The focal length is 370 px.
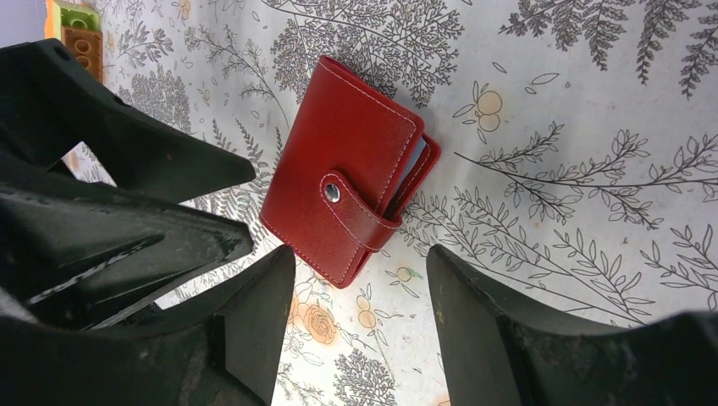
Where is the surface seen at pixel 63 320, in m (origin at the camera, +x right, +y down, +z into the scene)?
(-0.116, 0.044, 0.141)

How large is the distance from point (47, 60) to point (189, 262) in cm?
12.2

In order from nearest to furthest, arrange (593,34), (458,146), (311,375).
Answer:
1. (593,34)
2. (458,146)
3. (311,375)

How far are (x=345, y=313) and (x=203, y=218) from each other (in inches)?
4.36

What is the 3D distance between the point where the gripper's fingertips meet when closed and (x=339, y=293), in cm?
8.5

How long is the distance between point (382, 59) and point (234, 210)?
6.49 inches

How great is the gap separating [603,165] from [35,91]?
0.251 meters

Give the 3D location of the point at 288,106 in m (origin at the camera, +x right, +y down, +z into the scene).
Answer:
(-0.045, -0.061, 0.222)

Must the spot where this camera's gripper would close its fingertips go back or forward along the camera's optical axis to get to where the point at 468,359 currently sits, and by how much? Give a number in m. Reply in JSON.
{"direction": "back", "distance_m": 0.058}

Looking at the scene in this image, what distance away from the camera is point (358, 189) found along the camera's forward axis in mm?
175

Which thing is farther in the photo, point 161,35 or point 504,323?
point 161,35

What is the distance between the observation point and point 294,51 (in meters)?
0.211

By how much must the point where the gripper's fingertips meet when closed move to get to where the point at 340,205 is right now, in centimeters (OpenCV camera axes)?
(-1.0, -1.9, 3.0)

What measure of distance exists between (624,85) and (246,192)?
0.738ft

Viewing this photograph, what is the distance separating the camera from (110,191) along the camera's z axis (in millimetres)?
137

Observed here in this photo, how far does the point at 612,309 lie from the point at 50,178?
21.0 centimetres

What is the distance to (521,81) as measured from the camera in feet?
0.465

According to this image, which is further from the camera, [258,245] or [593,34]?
[258,245]

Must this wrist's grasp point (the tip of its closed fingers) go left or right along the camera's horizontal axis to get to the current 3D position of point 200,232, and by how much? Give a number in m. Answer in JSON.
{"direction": "left", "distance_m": 0.066}

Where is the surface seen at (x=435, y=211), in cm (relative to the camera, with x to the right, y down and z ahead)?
(3.5, 0.2, 17.5)

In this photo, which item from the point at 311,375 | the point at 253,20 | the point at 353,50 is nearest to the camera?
the point at 353,50

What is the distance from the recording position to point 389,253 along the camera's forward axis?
0.643ft

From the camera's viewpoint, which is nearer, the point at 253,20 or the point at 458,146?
the point at 458,146

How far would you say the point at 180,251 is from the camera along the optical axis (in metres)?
0.152

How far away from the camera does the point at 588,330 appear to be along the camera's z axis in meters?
0.061

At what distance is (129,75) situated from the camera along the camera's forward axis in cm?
34.5

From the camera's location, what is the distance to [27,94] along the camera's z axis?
17.0cm
